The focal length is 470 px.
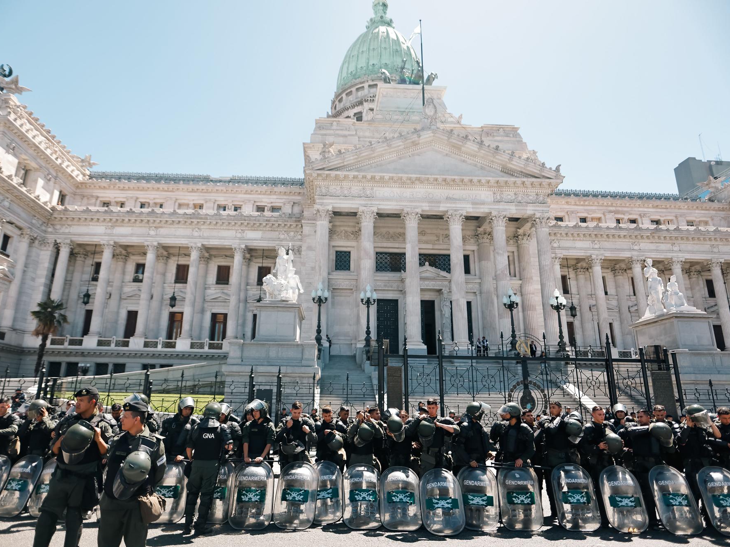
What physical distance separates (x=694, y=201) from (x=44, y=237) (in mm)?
56717

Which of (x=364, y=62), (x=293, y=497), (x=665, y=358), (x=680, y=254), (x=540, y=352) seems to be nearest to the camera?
(x=293, y=497)

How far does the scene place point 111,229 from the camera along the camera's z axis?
36.1 metres

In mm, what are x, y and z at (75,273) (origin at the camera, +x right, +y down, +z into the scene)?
(-23378, -5, 37112)

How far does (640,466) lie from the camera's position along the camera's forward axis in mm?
7850

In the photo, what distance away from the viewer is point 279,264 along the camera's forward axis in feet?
61.9

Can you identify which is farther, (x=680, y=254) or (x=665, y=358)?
(x=680, y=254)

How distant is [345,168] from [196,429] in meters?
26.2

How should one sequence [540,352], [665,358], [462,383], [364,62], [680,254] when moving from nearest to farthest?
[665,358], [462,383], [540,352], [680,254], [364,62]

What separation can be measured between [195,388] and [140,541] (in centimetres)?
1876

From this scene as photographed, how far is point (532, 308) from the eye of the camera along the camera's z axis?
1276 inches

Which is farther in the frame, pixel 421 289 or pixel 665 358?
pixel 421 289

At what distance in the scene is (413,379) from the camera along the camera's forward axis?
71.2 feet

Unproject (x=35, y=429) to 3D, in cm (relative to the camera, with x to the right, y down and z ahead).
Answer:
(-583, 276, 811)

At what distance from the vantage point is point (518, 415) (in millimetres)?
8160

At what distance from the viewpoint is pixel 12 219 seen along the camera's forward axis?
3139 centimetres

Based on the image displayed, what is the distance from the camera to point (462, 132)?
40565 millimetres

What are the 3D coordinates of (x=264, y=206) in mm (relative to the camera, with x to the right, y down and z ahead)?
(-9017, -6058, 41897)

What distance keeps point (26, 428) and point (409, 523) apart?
6898mm

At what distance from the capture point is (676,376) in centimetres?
1316

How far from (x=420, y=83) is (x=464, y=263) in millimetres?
31780

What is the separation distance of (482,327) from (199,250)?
22234mm
